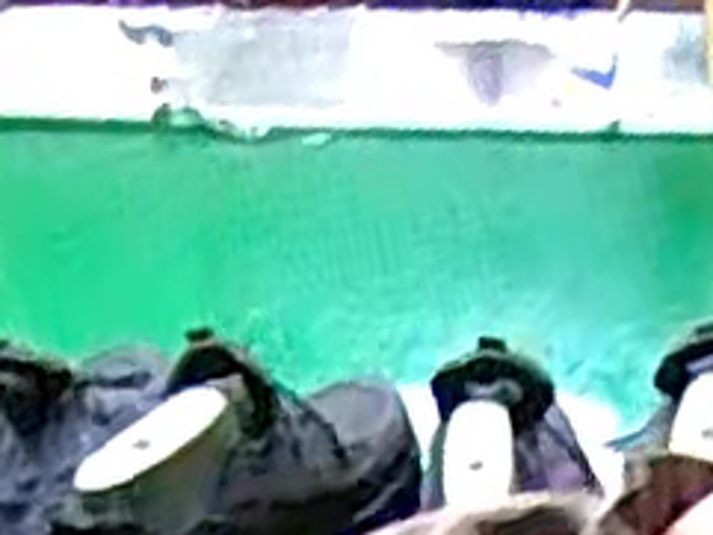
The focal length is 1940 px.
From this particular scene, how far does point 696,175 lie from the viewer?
5.119 ft

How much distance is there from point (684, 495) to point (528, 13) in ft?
4.774

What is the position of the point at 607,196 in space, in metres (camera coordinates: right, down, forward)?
(0.203, -0.057, 1.563)

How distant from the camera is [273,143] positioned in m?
1.721

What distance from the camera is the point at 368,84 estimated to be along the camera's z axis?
1.745 meters

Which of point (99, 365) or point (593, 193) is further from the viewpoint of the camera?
point (593, 193)

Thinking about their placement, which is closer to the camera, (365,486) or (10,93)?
(365,486)

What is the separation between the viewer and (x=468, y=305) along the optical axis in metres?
1.495

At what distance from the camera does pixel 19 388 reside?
114.0 centimetres

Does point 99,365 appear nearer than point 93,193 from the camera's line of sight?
Yes

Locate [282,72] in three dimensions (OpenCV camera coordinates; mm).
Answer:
(-67, -176, 1752)

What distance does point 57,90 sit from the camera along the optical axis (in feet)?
6.009

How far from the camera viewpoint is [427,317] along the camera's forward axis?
1492 mm

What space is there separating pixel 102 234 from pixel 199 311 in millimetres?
111

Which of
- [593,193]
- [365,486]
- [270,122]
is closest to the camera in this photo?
[365,486]

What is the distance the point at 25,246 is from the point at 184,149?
166mm

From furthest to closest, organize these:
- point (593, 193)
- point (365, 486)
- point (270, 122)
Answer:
point (270, 122) → point (593, 193) → point (365, 486)

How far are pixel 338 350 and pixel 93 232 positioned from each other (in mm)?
340

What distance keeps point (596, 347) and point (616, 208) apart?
0.153m

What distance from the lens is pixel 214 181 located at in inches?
68.62

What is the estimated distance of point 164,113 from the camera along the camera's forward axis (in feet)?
5.752

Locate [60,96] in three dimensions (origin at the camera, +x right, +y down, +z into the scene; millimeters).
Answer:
(-277, -161, 1825)

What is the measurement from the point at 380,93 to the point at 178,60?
209 millimetres
